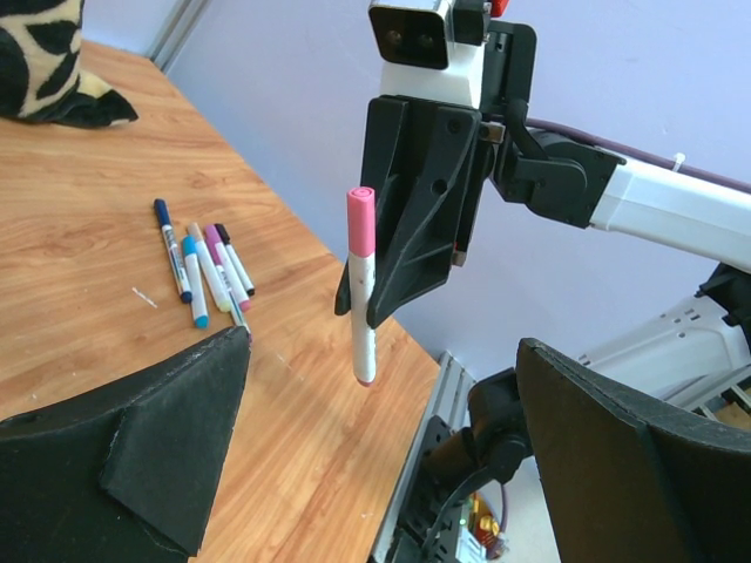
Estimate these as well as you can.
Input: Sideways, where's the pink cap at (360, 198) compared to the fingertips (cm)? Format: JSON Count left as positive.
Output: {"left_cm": 1.0}
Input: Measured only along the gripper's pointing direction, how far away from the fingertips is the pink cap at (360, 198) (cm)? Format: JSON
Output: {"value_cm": 7.3}
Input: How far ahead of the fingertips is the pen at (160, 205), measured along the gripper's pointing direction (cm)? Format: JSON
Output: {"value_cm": 29.6}
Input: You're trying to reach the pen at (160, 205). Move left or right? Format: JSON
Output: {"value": "left"}
